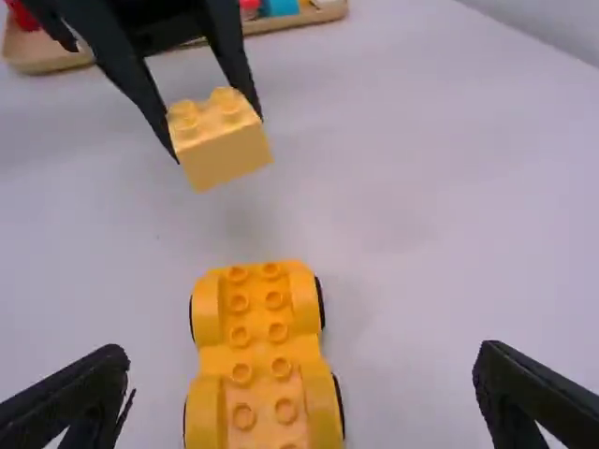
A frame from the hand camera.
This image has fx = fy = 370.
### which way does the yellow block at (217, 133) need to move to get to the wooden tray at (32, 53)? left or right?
left

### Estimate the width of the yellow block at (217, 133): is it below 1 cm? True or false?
False

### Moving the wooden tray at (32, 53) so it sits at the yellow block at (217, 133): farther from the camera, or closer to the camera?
closer

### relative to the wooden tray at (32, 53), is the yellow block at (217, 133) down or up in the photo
down

